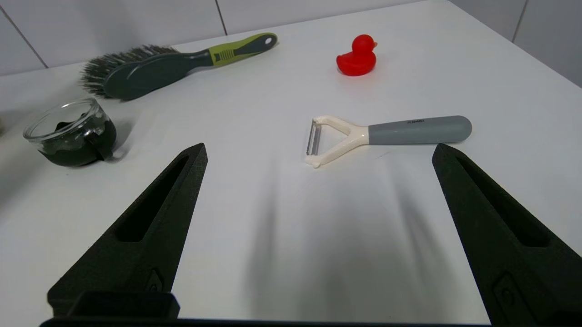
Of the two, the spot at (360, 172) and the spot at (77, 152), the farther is the spot at (77, 152).
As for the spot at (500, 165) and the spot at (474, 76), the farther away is the spot at (474, 76).
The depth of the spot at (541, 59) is 19.5 inches.
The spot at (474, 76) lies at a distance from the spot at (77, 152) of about 19.1 inches.
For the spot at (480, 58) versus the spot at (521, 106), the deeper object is the spot at (480, 58).
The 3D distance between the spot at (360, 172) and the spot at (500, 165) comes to 4.9 inches.
